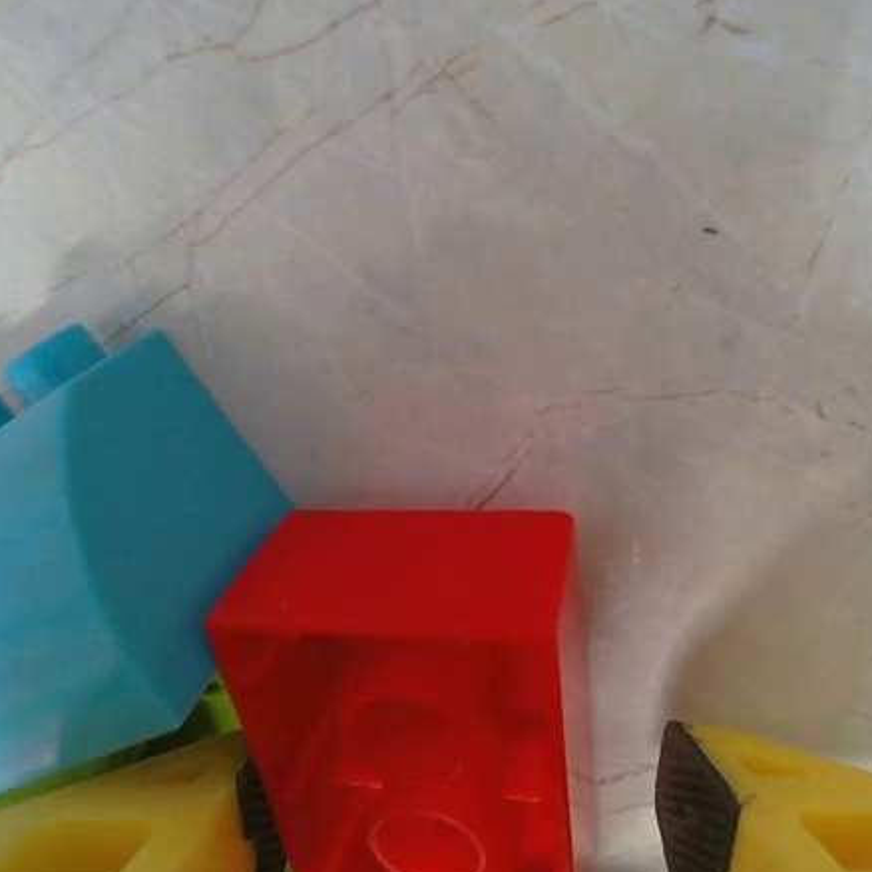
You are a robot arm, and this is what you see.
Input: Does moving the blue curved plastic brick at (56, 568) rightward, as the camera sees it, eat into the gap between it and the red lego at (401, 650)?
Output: yes
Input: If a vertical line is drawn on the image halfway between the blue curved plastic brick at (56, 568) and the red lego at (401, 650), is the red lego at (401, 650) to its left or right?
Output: right
